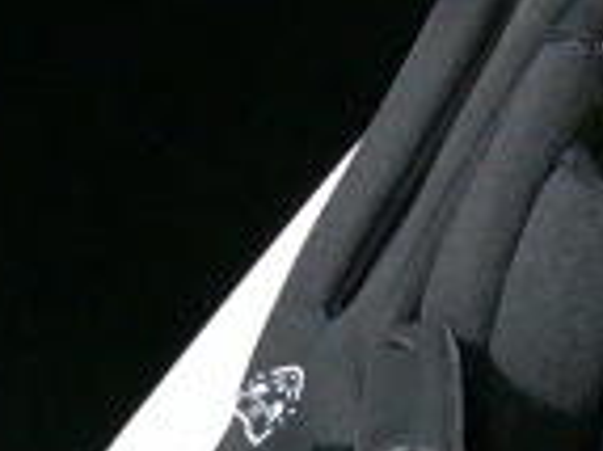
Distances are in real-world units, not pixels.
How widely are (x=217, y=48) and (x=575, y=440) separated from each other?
0.663 m

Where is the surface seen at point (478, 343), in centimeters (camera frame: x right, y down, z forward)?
(1.9, 1.3, 9.8)

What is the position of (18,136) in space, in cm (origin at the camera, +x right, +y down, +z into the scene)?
(-19.8, -6.0, 69.7)

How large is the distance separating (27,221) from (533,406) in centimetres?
67.0

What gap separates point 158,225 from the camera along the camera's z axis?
0.761m

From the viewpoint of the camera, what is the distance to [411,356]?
9.3 cm

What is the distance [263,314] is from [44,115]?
48.4 centimetres

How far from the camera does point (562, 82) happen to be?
9.4cm

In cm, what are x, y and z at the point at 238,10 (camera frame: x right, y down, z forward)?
(-4.4, -15.9, 72.2)

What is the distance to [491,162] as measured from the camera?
101 millimetres

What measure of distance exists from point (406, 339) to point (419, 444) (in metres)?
0.024

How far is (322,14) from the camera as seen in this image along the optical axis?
0.749m

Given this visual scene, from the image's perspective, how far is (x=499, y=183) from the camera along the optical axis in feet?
0.322

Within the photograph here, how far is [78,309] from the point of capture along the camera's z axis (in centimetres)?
76.4

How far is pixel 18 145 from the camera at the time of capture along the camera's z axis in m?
0.699

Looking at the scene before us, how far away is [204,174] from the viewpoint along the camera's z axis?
29.99 inches

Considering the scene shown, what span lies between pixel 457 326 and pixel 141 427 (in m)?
0.181

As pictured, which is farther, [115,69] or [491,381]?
[115,69]

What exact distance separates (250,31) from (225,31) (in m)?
0.020
